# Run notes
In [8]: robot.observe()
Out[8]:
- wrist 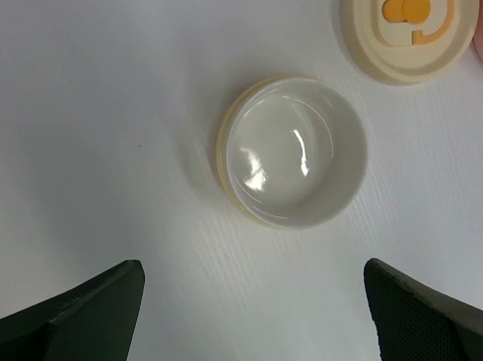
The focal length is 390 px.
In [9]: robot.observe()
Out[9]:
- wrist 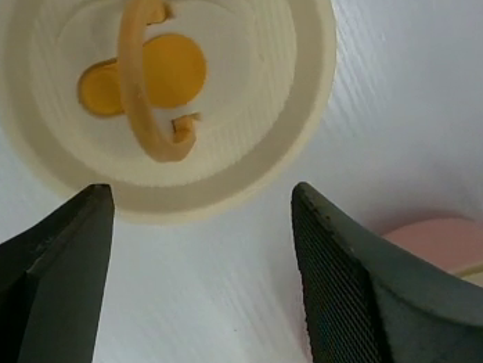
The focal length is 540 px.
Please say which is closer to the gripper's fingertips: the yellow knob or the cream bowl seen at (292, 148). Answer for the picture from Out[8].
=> cream bowl
